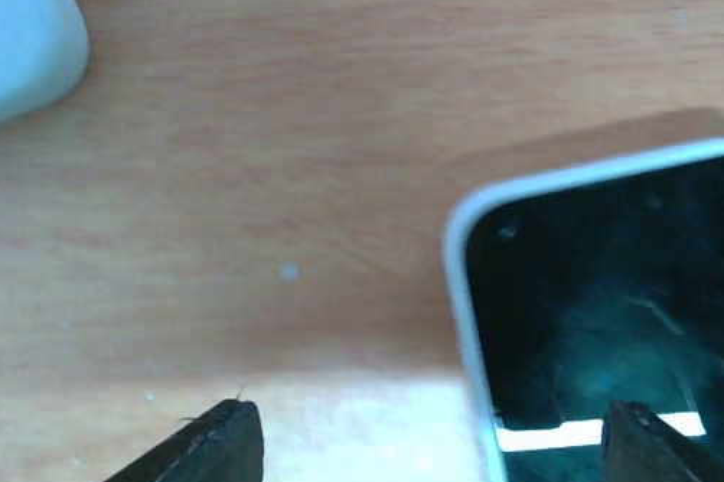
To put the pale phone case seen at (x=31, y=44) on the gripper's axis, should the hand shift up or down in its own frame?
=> up
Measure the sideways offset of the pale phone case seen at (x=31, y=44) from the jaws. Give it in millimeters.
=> 77 millimeters to the left
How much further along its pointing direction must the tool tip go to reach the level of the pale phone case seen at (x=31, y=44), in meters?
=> 0.039 meters
